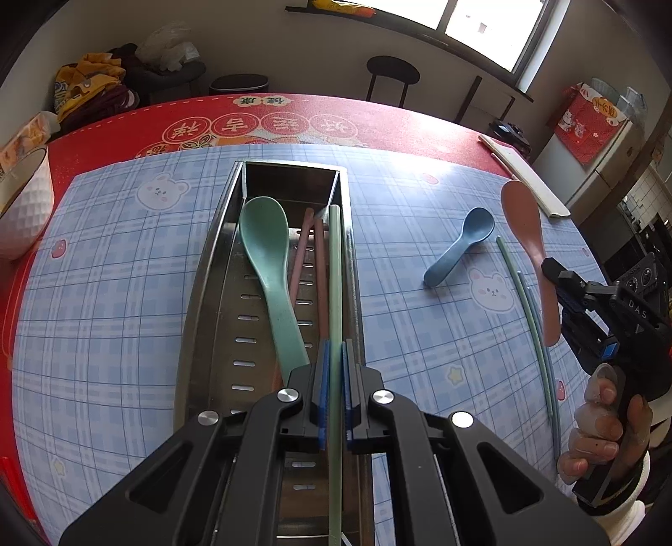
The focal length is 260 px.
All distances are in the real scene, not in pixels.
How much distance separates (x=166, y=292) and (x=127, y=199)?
0.444 feet

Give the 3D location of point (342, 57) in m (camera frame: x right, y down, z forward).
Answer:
(0.036, -0.960, 0.812)

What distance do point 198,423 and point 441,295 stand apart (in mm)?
206

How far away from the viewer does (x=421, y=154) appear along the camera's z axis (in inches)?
13.65

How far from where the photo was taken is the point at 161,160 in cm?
23.5

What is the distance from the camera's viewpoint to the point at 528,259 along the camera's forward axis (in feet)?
0.917

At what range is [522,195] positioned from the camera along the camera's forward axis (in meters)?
0.178

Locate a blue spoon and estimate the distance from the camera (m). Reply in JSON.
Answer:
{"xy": [460, 246], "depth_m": 0.225}

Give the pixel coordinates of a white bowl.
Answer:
[23,205]

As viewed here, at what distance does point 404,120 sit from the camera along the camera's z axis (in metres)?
0.416

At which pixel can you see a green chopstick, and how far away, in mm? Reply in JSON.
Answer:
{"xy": [334, 273], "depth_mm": 155}

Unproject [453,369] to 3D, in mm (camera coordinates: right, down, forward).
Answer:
(94, 71, 179)

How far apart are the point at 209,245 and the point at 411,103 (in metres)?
1.382

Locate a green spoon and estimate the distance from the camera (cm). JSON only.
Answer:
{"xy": [269, 260], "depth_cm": 17.3}

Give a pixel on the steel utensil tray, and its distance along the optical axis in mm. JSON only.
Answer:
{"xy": [210, 269], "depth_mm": 139}

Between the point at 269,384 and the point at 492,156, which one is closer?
the point at 269,384

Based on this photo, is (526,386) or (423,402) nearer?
(423,402)

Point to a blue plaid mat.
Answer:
(105,294)

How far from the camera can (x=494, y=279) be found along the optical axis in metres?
0.242

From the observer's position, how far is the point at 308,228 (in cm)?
21.3

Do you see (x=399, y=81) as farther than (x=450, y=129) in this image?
Yes

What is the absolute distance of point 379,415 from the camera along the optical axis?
0.071 meters

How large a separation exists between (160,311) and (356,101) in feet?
1.597
